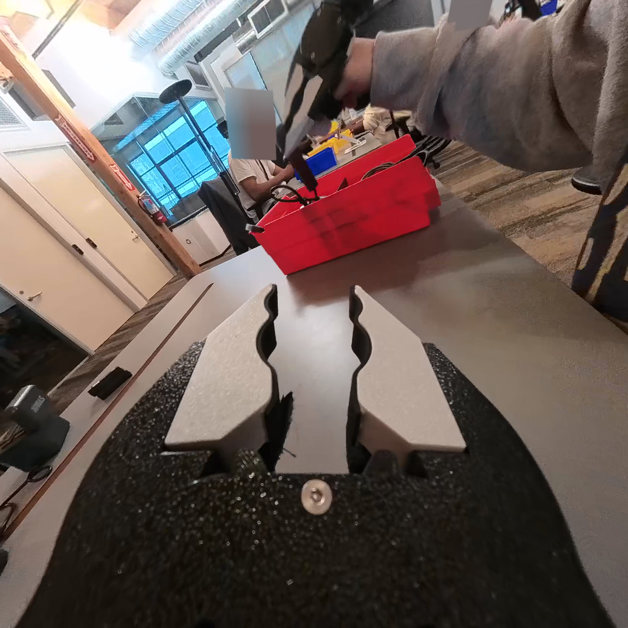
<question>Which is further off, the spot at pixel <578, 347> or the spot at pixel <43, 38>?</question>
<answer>the spot at pixel <43, 38></answer>
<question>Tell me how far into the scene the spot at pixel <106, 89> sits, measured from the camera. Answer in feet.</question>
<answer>11.9 feet</answer>
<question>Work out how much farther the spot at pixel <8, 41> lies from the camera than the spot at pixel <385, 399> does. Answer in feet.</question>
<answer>7.7 feet</answer>
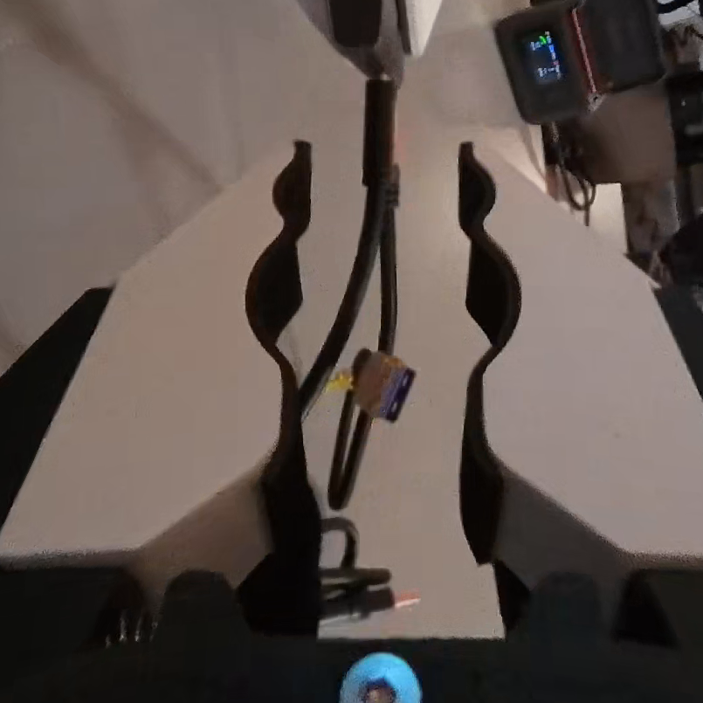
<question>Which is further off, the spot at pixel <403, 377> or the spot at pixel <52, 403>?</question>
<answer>the spot at pixel <403, 377></answer>
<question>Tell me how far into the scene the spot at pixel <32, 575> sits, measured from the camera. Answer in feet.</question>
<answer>0.2 feet</answer>
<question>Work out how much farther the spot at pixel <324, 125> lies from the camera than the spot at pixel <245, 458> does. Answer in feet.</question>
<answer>0.7 feet</answer>
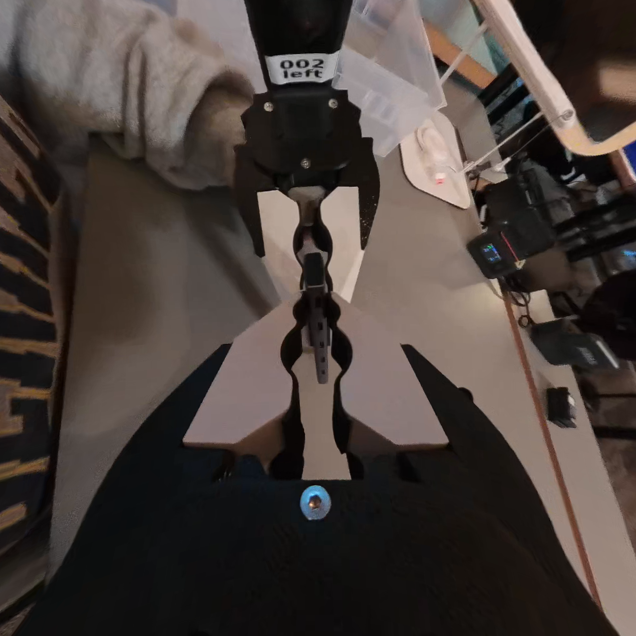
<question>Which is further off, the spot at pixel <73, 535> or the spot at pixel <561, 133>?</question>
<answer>the spot at pixel <561, 133></answer>
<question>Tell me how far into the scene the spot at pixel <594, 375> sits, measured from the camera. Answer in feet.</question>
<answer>7.3 feet</answer>
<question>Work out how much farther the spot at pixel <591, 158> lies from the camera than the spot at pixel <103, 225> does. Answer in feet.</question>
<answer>3.6 feet</answer>
